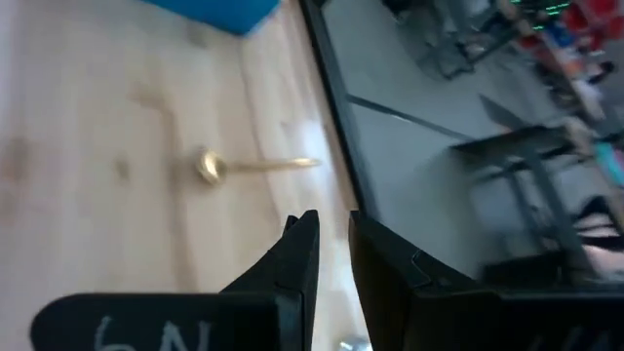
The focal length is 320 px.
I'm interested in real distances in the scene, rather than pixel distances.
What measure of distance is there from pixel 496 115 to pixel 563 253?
8.281 feet

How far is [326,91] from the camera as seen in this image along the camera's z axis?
496 millimetres

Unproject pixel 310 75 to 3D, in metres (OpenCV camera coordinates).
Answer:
(0.000, -0.150, 0.492)

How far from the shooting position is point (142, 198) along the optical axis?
0.884 ft

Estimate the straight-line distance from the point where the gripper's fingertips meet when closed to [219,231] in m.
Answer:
0.217

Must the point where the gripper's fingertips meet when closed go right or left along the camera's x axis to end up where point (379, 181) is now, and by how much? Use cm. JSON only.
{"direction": "right", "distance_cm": 41.6}

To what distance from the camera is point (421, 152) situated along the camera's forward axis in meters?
2.416

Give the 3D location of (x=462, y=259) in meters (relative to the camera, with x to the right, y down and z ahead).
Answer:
(1.044, 0.600, 2.159)

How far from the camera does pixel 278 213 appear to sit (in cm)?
35.0

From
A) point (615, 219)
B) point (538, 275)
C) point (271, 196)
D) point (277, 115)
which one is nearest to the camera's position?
point (271, 196)

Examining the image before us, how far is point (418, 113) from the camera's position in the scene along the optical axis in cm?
266.5

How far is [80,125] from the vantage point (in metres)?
0.263

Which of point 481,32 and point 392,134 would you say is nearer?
point 392,134

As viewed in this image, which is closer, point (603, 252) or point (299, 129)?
point (299, 129)

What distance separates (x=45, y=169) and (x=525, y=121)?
5575mm

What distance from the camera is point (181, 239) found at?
0.276 metres

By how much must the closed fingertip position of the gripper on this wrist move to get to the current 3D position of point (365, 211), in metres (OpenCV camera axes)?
(0.063, 0.033, 0.314)

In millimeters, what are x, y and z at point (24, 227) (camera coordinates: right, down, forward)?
(-196, 38, 215)

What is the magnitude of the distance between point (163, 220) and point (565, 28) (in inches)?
241.06

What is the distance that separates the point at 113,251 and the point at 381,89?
95.06 inches

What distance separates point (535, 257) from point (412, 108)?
137.8cm

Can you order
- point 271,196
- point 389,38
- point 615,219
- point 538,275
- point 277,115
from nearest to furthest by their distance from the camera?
point 271,196 < point 277,115 < point 538,275 < point 615,219 < point 389,38

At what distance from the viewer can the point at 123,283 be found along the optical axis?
236 mm

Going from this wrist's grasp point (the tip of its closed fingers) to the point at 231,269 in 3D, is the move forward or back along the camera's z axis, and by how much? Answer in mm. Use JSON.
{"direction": "forward", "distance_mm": 183}

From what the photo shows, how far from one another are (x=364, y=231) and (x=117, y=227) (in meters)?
0.234

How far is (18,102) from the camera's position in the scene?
242 millimetres

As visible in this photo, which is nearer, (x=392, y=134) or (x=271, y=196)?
(x=271, y=196)
